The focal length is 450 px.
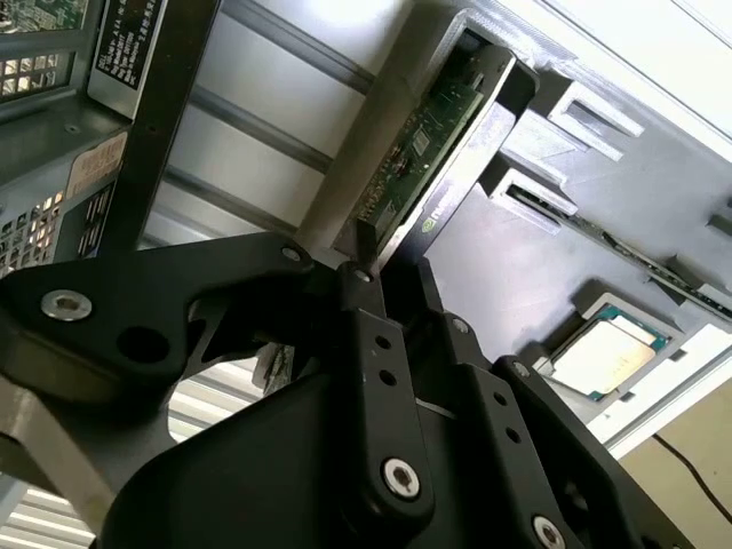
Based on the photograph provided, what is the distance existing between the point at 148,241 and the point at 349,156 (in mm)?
111

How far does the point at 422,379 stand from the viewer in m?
0.11

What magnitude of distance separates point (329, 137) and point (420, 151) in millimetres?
70

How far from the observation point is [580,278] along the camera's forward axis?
22.7cm

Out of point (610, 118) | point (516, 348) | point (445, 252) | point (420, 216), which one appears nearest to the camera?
point (420, 216)

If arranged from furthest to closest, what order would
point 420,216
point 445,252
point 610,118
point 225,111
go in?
point 445,252 → point 225,111 → point 610,118 → point 420,216

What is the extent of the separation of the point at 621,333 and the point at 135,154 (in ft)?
0.79

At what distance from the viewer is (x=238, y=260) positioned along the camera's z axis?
9.7 cm

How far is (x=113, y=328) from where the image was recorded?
6.6cm

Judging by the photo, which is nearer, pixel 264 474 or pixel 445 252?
pixel 264 474

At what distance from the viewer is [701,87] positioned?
0.19m

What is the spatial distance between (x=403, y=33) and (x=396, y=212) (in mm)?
85

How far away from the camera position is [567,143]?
0.631 feet

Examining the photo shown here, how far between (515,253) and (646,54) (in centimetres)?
9.7

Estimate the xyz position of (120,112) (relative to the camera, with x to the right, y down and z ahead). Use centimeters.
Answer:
(-9.4, -6.2, 17.3)

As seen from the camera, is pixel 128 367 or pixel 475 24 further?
pixel 475 24

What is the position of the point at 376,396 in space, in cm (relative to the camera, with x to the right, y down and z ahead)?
(0.2, 2.0, 7.5)

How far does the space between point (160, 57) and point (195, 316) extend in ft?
0.41

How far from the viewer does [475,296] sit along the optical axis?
0.23 meters

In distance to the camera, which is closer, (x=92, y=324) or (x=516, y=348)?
(x=92, y=324)

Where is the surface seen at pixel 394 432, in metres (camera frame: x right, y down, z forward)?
(0.004, 0.024, 0.069)

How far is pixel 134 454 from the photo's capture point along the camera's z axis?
0.200 ft

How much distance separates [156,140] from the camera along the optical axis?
18.0 centimetres
